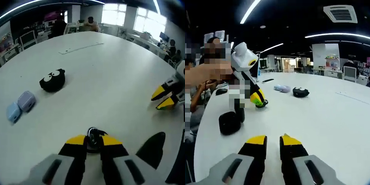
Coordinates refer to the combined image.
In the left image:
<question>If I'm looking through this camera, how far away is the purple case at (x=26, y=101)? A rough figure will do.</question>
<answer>6 in</answer>
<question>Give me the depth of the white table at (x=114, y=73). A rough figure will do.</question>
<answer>10 in</answer>
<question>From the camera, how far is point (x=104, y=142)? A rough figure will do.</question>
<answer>3 in</answer>
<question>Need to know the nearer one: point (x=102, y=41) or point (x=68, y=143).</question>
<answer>point (x=68, y=143)</answer>
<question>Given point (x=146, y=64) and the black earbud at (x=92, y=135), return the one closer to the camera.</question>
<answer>the black earbud at (x=92, y=135)</answer>
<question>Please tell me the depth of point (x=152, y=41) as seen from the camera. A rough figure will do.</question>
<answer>69 in</answer>
